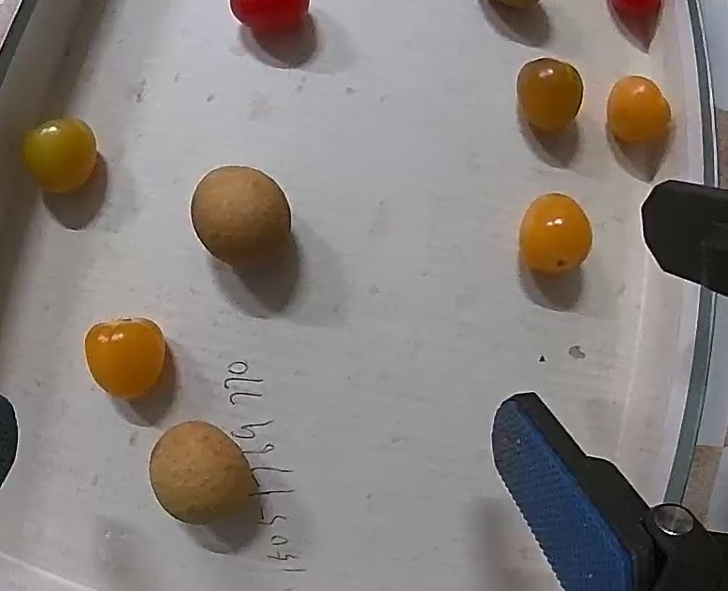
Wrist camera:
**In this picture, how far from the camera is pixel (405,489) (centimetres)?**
Around 15.7 centimetres.

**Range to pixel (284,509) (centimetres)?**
Around 15.2 centimetres.

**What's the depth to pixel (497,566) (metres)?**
Around 0.159 metres.

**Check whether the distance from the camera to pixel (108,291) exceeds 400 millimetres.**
No.

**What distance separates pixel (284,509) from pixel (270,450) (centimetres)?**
Around 1.8 centimetres.

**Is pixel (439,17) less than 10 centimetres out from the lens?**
No.

